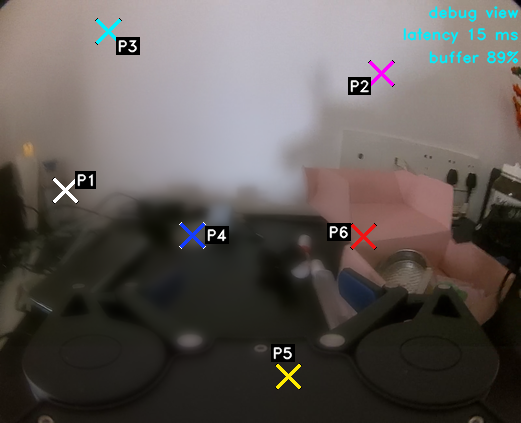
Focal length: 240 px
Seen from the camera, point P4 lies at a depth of 329 mm.
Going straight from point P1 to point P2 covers 667 mm.
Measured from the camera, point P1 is 378 mm away.
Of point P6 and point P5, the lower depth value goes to point P5.
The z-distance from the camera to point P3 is 299 mm.
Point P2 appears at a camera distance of 366 mm.
